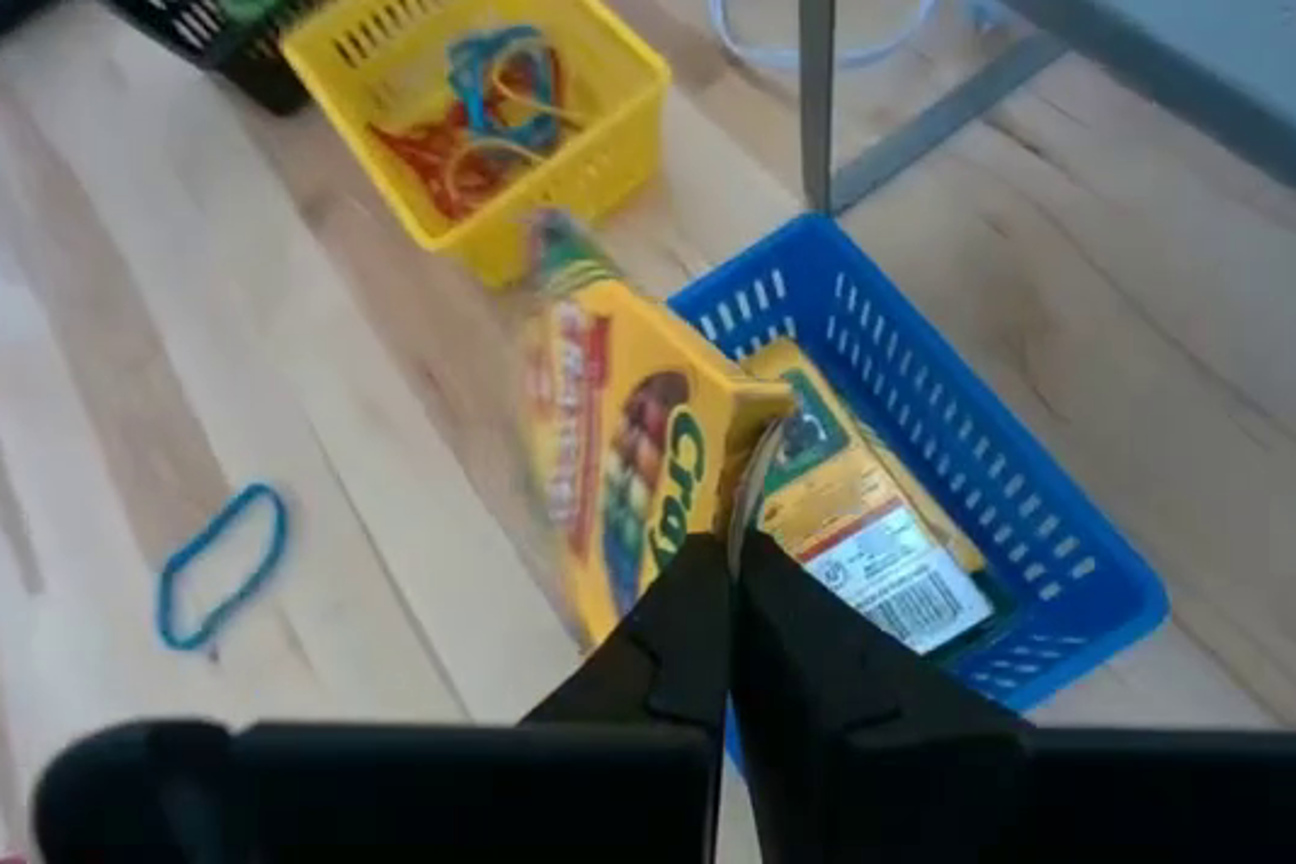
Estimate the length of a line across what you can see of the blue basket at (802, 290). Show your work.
True size: about 15.2 cm
Edge pixels: (762, 244), (1089, 669)
Apparent size = sqrt((1089 - 762)^2 + (669 - 244)^2) = 536 px
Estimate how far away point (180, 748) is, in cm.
3.5
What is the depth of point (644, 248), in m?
0.335
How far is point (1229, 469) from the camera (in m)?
0.253
